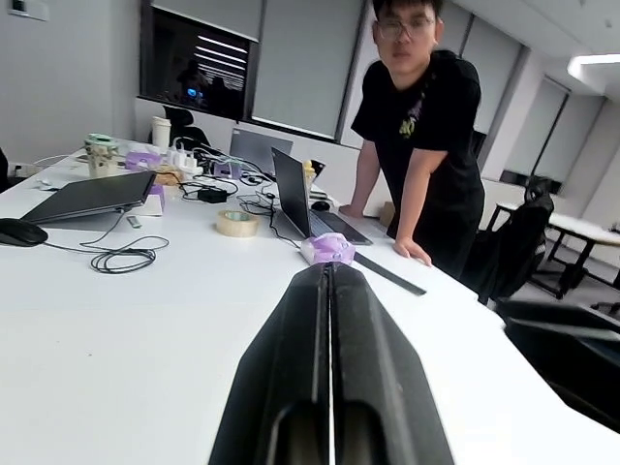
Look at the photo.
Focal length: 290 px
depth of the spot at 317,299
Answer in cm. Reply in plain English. The spot at 317,299 lies at roughly 7.4 centimetres from the camera.
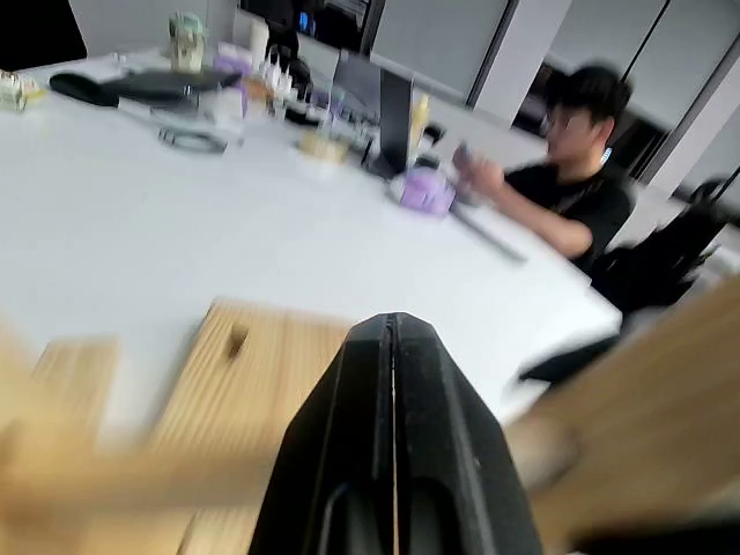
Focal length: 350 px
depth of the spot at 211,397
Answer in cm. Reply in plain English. The spot at 211,397 lies at roughly 21.9 centimetres from the camera.
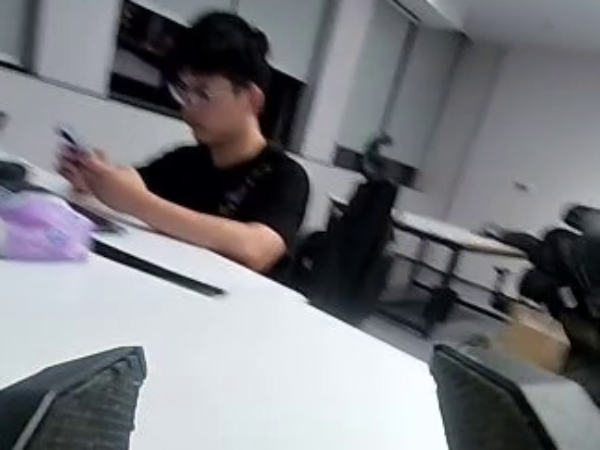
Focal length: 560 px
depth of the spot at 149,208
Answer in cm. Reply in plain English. The spot at 149,208 lies at roughly 109.3 centimetres from the camera.
